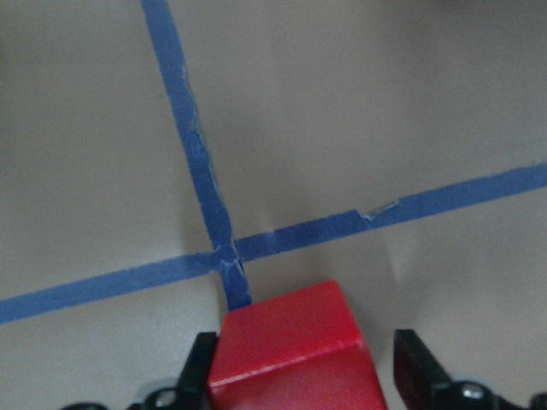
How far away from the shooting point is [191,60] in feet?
0.48

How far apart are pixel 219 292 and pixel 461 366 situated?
10.6 cm

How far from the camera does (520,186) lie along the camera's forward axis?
6.02 inches

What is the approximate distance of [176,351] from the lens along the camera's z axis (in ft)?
0.54

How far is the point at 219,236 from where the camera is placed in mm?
157

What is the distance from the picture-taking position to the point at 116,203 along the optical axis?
156mm

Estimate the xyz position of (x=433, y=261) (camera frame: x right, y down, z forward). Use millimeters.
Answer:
(62, 24, 158)

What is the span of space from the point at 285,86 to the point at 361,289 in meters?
0.09

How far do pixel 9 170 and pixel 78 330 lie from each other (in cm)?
7.0

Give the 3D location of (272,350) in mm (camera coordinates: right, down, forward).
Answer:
(-2, 44, 116)

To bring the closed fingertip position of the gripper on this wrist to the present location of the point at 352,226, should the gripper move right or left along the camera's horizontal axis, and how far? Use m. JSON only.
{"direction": "right", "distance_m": 0.018}

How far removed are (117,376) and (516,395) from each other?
0.15 metres

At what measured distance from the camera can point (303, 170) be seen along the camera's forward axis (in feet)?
0.50

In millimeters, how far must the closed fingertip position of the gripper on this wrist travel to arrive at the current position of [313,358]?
53

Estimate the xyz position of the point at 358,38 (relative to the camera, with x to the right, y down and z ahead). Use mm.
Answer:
(29, -60, 145)

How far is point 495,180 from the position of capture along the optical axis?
0.15 metres

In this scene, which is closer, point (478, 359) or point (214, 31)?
point (214, 31)

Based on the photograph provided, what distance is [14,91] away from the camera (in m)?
0.15

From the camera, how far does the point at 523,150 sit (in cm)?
15.1

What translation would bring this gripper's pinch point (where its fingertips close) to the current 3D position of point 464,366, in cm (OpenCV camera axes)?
(6.7, 0.9, 0.6)

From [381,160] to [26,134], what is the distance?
0.449 ft

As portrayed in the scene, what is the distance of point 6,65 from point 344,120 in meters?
0.13
